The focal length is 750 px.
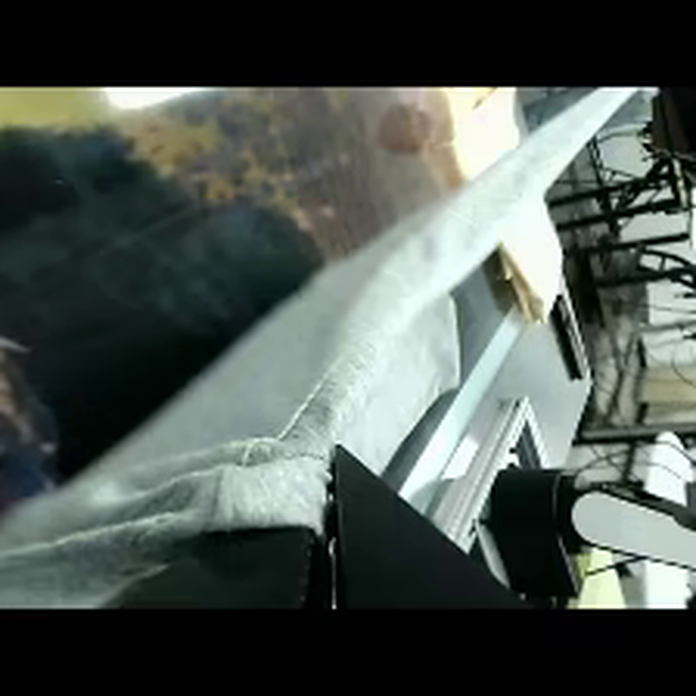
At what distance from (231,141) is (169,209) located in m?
0.095

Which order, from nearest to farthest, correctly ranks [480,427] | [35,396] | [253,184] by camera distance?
[35,396]
[253,184]
[480,427]

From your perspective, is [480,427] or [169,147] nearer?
[169,147]

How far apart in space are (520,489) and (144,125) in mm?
538

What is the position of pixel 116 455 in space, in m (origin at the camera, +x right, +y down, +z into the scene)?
(-0.122, 0.056, 0.437)

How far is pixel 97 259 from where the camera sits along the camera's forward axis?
0.446m

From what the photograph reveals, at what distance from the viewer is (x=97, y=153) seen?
0.455m

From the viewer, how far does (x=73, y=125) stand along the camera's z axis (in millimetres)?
442

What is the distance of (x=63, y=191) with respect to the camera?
1.416 ft

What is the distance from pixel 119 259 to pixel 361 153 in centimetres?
33.5

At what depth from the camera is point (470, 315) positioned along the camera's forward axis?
88.8 cm

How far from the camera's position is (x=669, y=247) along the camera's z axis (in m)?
3.109

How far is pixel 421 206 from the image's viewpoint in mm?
810

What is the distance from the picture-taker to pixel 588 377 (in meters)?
1.270

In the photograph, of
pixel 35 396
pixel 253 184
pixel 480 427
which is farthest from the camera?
pixel 480 427

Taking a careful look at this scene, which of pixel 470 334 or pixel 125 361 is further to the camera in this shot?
pixel 470 334

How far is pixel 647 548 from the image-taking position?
709mm

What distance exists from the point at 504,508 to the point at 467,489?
4.4 cm

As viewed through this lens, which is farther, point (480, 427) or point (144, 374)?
point (480, 427)

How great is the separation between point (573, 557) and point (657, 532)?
10.7cm

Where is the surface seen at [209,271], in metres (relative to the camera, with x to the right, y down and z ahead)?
(-0.080, -0.062, 0.524)

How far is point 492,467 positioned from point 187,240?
0.475 meters

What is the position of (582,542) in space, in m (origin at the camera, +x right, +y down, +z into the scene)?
(0.265, 0.187, 0.765)
